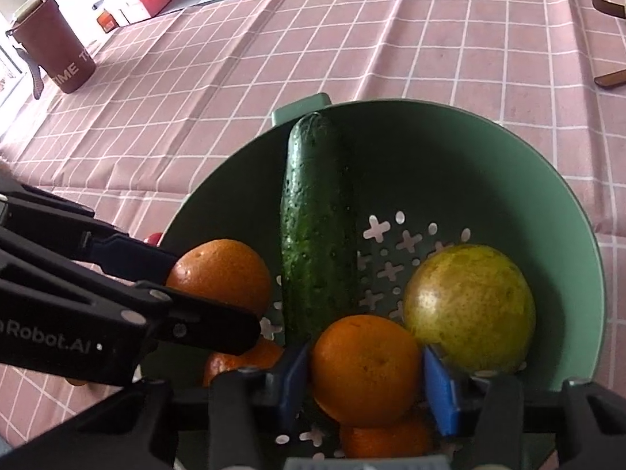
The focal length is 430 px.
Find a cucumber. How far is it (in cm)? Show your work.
Location: (316, 204)
Edges: (281, 229), (356, 226)
Span in pixels = √((356 - 281)² + (229 - 226)²) = 75 px
Physical span ≈ 3.4 cm
Distance from the camera = focal length × physical span / span in pixels = 430 × 3.4 / 75 = 19.5 cm
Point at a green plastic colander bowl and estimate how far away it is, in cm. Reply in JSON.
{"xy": [441, 175], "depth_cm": 22.0}
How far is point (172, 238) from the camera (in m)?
0.20
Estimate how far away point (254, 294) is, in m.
0.17
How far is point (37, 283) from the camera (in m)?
0.09
